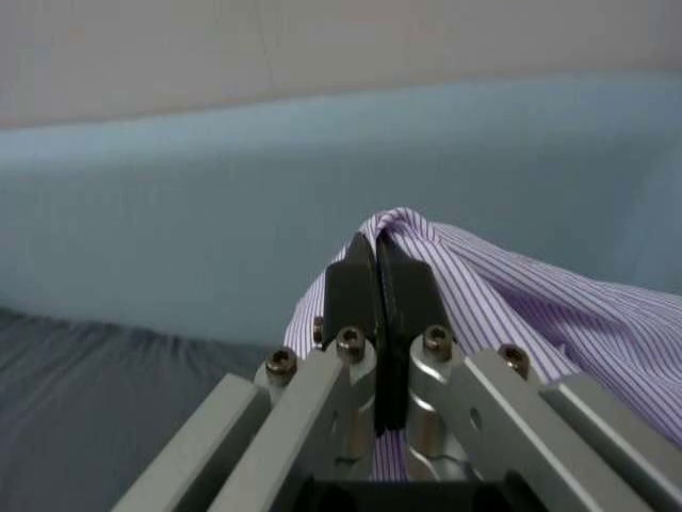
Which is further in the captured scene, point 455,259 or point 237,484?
point 455,259

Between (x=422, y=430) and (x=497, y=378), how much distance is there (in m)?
0.028

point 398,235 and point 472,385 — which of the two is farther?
point 398,235

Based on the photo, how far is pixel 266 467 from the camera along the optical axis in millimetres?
60

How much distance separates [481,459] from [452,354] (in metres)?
0.021

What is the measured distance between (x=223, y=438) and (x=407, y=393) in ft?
0.169

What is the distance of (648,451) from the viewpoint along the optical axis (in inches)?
2.41

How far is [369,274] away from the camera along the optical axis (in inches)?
4.78

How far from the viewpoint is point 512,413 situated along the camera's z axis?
0.217 ft

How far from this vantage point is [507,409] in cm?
6.7

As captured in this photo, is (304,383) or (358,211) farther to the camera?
(358,211)

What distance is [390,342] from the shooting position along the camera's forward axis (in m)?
0.100

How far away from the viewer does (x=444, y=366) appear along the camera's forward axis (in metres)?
0.088

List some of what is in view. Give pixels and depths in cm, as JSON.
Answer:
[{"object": "striped shirt", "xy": [533, 310], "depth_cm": 15.6}]

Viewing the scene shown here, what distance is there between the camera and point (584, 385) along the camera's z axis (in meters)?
0.073

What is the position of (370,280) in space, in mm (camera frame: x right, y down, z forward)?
(11, 5, 119)

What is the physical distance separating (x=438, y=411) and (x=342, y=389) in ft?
0.089

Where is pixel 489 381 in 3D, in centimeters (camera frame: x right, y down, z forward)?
(3.2, 1.9, 7.3)
